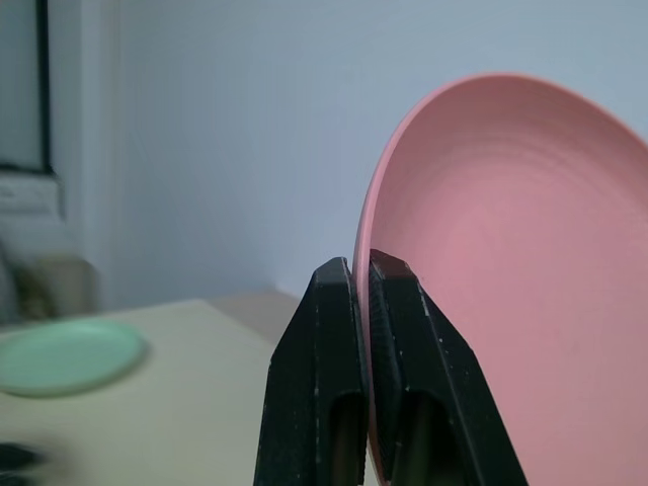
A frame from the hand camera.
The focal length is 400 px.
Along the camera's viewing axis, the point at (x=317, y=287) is 7.4 centimetres out.
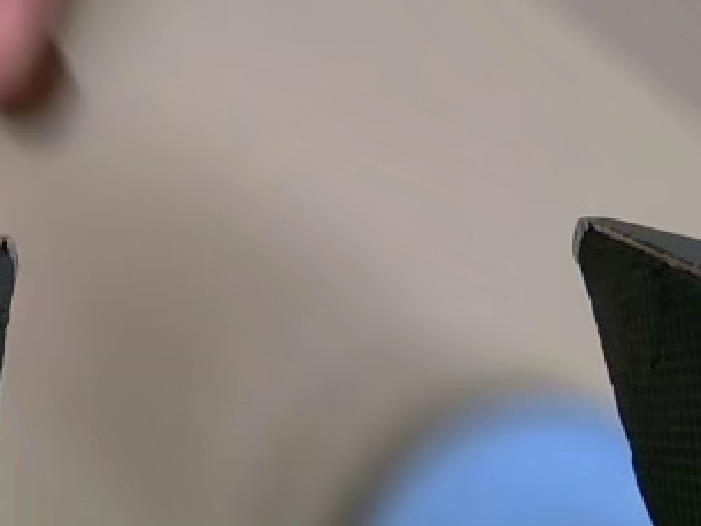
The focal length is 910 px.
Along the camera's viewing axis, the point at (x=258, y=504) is 25.3 centimetres out.
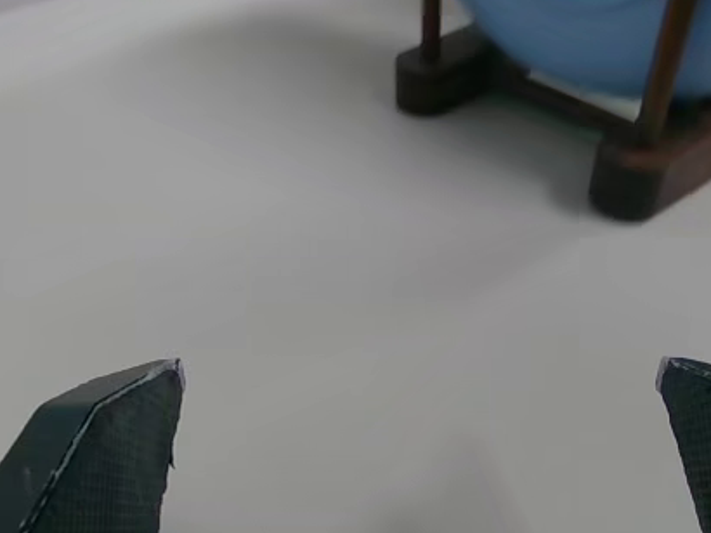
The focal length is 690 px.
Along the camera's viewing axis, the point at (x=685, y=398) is 9.4 centimetres out.
